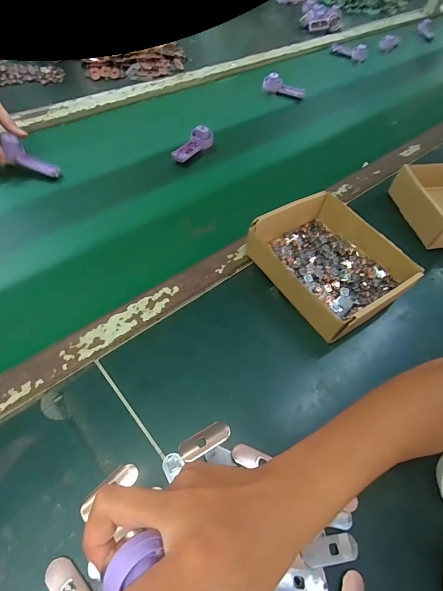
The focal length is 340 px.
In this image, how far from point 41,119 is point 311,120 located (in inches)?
19.98

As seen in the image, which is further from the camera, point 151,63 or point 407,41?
point 407,41

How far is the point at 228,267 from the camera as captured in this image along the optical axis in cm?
43.8

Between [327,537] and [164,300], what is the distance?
273 mm

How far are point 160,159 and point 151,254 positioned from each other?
20.1 cm

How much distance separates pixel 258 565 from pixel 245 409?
6.60 inches

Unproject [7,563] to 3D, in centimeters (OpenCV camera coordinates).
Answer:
(-15.6, 19.6, 25.0)

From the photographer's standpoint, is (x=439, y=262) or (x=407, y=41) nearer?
(x=439, y=262)

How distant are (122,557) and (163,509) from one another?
35 mm

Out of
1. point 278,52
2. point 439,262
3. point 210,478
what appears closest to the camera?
point 210,478

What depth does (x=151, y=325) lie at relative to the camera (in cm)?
38.1

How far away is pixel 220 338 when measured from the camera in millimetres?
384

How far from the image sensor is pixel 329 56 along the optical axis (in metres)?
0.888

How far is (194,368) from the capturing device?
1.178 feet

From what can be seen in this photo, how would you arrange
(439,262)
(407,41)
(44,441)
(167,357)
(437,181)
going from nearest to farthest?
(44,441) → (167,357) → (439,262) → (437,181) → (407,41)

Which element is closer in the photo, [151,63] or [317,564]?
[317,564]

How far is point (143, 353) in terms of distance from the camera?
0.358 metres

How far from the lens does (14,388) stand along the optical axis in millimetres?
324

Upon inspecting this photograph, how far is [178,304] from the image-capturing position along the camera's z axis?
0.398m

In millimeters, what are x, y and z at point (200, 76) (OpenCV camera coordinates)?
(-47, -481, 751)

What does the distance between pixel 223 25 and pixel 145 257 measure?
3.574 feet

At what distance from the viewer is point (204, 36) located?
3.787 feet

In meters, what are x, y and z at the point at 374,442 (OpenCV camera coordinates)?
(0.116, 0.111, 0.259)
